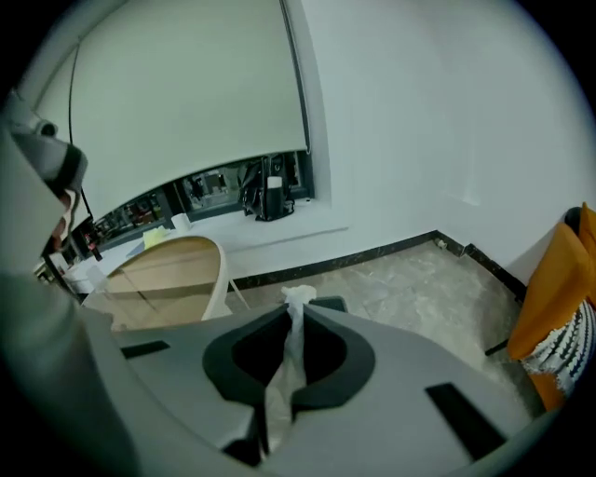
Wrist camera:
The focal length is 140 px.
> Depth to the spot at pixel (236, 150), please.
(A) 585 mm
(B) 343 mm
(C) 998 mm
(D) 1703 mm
A
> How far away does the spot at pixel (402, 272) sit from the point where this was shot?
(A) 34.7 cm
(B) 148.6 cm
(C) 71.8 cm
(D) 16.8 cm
C
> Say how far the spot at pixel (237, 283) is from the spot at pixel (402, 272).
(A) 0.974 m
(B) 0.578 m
A
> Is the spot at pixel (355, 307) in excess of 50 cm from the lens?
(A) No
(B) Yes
B
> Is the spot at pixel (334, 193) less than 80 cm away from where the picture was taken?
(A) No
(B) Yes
B
